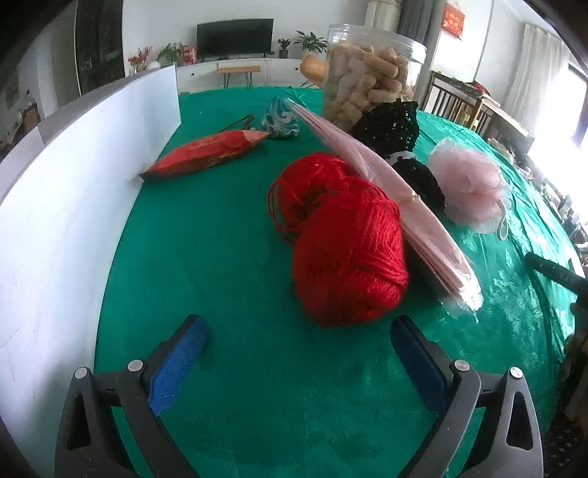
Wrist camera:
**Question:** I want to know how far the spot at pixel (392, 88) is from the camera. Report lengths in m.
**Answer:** 0.179 m.

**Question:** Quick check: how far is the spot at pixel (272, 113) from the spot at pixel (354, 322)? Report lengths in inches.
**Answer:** 9.7 in.

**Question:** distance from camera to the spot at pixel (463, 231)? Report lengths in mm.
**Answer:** 190 mm.

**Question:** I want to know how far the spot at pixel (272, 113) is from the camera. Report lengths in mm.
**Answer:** 234 mm.

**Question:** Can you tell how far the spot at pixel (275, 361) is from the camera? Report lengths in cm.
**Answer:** 11.1 cm.

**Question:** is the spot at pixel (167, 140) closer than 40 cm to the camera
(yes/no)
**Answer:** Yes.

